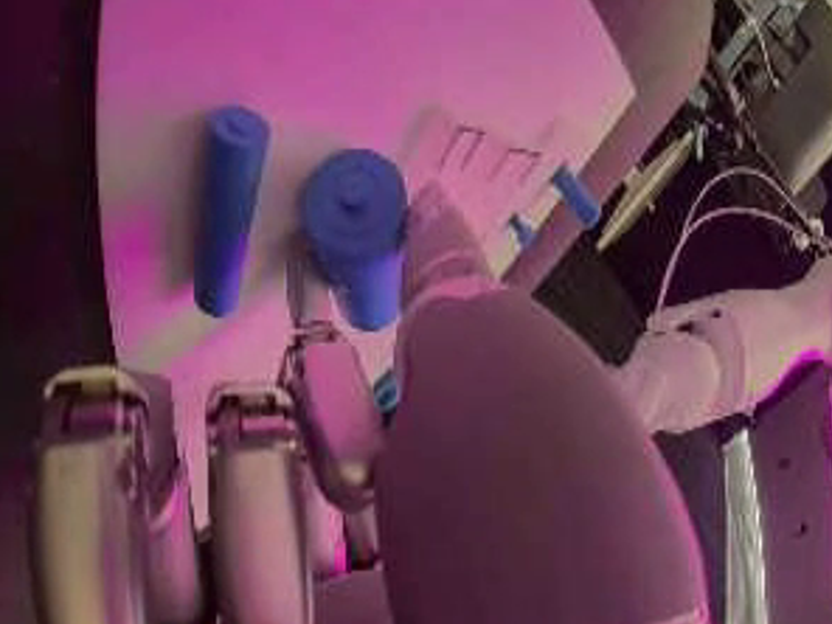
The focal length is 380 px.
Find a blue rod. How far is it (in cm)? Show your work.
Position in the image: (226, 209)
Endpoints: (211, 316), (240, 107)
Size in pixels = √((240 − 211)² + (316 − 107)²) = 211 px
Physical size ≈ 4.8 cm
Depth = focal length × physical size / size in pixels = 380 × 4.8 / 211 = 8.6 cm
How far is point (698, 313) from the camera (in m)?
0.350
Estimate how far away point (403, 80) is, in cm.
11.0
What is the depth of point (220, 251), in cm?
8.7
